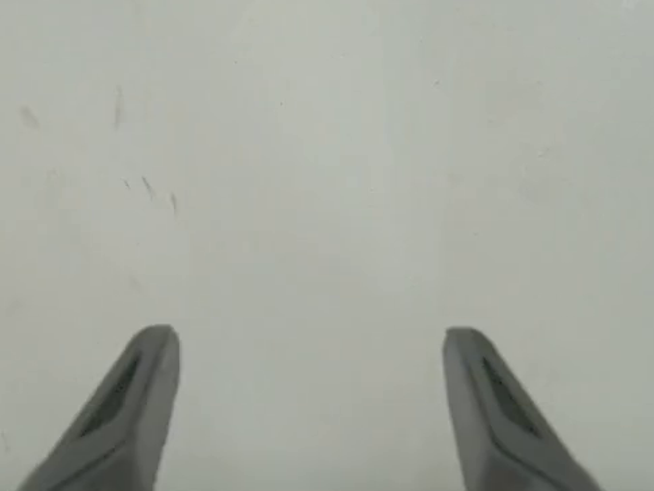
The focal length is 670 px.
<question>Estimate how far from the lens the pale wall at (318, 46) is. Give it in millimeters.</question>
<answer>452 mm</answer>
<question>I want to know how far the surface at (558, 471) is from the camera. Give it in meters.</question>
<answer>0.078 m</answer>
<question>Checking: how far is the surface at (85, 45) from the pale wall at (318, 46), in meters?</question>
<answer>0.156 m</answer>
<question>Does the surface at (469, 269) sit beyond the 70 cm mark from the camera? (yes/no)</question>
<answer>no</answer>
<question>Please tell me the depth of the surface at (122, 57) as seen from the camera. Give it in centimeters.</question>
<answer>45.0 cm</answer>
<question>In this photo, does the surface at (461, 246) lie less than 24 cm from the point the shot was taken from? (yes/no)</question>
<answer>no</answer>
